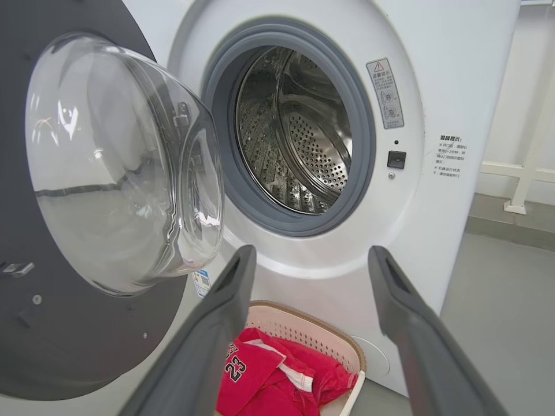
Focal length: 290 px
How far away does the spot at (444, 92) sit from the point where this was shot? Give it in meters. Somewhere near 0.31m.
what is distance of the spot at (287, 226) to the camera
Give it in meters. Approximately 0.55m.
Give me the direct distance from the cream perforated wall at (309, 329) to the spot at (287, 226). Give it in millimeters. Best guess: 227mm.
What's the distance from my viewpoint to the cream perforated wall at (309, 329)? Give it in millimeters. Roughly 572mm from the viewpoint.
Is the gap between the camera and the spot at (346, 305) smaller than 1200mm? Yes
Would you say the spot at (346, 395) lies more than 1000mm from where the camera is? No
